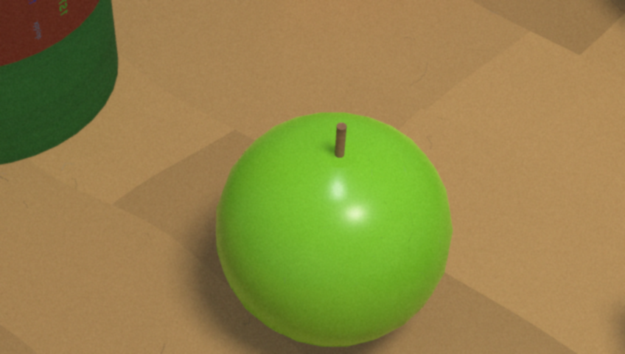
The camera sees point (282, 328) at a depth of 0.303 metres.
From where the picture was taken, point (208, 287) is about 0.338 metres away.
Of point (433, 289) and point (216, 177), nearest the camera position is point (433, 289).
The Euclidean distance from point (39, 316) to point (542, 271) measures 0.146 metres.
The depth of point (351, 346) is 0.326 metres.
